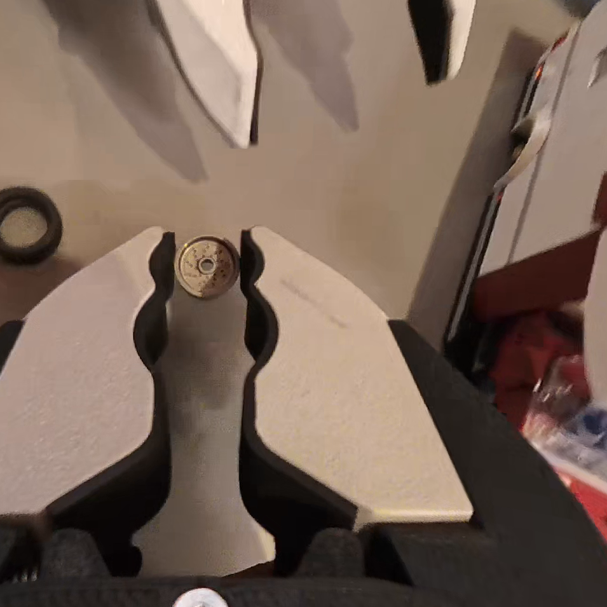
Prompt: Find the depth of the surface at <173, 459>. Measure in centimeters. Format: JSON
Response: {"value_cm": 15.6}

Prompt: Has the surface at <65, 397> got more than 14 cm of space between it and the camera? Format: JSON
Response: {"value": false}

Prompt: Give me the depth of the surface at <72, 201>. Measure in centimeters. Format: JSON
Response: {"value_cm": 16.0}

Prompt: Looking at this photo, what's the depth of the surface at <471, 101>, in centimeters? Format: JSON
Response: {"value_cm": 22.3}

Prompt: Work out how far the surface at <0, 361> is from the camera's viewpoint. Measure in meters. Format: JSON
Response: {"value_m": 0.079}

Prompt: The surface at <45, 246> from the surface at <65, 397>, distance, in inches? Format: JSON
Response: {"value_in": 3.5}

